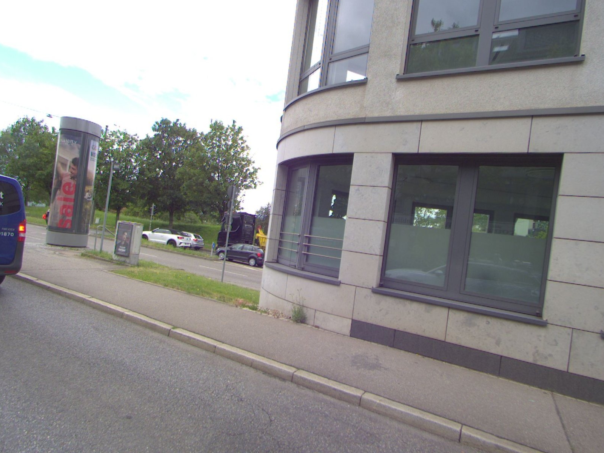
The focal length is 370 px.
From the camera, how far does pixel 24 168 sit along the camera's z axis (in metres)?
40.6

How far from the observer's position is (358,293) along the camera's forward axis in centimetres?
574

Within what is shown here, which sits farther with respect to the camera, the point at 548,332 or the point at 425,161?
the point at 425,161

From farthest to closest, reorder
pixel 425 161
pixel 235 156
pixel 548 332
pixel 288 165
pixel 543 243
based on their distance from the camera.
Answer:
pixel 235 156, pixel 288 165, pixel 425 161, pixel 543 243, pixel 548 332

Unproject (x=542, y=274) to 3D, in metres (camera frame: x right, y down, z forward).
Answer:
(3.05, 0.59, 4.83)

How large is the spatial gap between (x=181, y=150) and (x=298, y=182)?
3590cm

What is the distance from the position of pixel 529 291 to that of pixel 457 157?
195 cm

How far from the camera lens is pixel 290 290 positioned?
657 centimetres

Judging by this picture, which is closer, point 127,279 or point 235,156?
point 127,279

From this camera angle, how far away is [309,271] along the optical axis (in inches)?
259

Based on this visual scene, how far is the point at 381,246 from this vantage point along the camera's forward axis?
565 cm

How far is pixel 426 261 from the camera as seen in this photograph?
5512mm

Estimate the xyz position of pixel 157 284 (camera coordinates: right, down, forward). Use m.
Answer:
(-3.23, 1.24, 8.17)

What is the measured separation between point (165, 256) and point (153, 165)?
19286 mm

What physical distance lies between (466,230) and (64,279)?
7.43 m

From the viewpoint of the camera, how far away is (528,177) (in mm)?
6760

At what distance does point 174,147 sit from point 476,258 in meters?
41.8

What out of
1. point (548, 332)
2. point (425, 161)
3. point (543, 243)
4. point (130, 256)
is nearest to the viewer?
point (548, 332)

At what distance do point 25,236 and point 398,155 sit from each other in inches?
244

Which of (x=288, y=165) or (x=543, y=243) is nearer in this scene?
(x=543, y=243)

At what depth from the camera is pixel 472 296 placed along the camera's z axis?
5.17 m

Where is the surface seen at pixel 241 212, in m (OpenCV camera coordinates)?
(-5.92, -1.29, 36.02)

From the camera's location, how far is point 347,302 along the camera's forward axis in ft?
19.0
